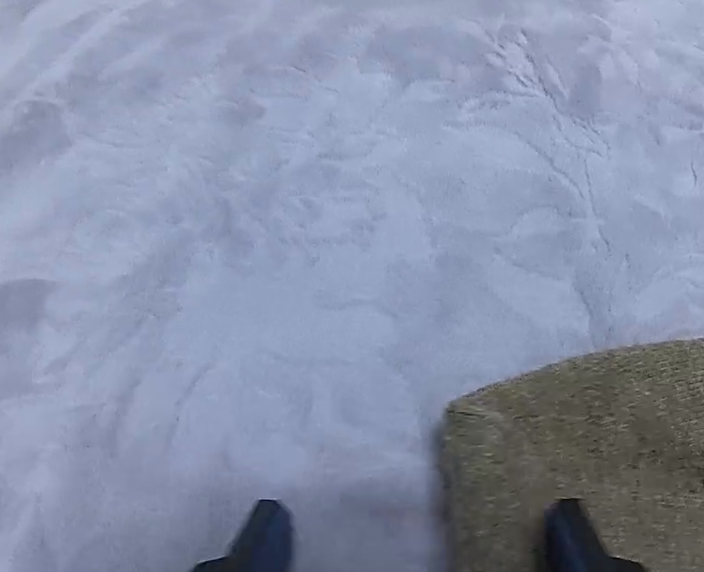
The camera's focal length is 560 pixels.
Camera-to-pixel (515, 544) range?
A: 0.108 meters
B: 0.062 meters
A
I want the one farther from the camera, pixel (132, 458) or pixel (572, 250).
A: pixel (132, 458)
B: pixel (572, 250)
B
Pixel (335, 67): more than 0.3 meters from the lens or not?
A: No
B: Yes
A
distance camera pixel (32, 423)
A: 0.137 meters
B: 0.224 meters
A
How far into the scene is pixel (419, 437), counting from the camera?
A: 0.134 meters
B: 0.073 meters
C: 0.039 meters
D: 0.021 meters
A
How far away does pixel (503, 303) sit from the point where this was shot?
A: 0.151 meters
B: 0.085 meters
C: 0.048 meters
D: 0.268 meters
A
